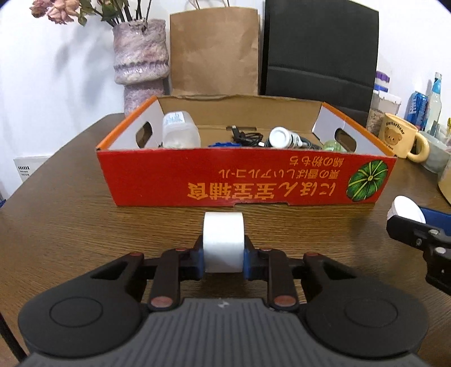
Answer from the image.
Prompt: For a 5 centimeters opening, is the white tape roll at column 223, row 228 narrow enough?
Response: Yes

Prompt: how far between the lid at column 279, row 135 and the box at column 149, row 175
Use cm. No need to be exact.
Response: 17 centimeters

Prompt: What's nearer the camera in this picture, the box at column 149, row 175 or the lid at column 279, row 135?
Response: The box

